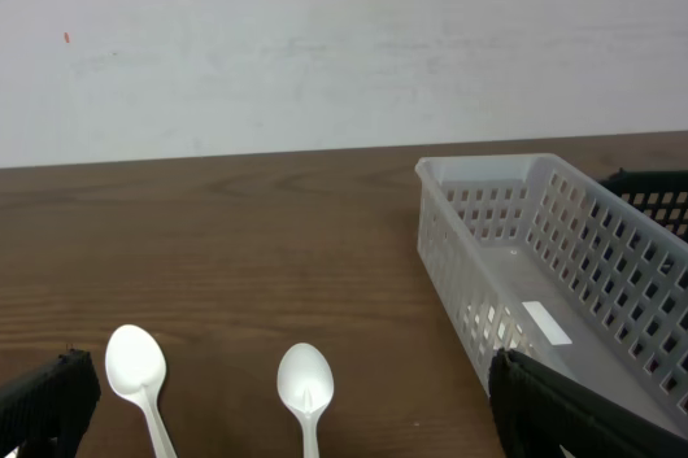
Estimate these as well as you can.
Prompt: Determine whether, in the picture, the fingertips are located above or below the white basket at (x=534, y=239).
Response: below

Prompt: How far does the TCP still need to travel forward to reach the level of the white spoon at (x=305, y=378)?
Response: roughly 138mm

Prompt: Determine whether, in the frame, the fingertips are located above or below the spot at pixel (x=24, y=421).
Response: above

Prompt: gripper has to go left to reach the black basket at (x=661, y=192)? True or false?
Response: false

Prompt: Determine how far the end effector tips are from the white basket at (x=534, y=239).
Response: roughly 372mm

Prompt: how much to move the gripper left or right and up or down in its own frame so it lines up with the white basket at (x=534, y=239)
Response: 228mm right, 110mm down

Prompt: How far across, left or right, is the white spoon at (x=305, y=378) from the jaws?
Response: 13mm right

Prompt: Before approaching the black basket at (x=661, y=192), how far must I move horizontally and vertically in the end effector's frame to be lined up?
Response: 311mm right, 56mm down

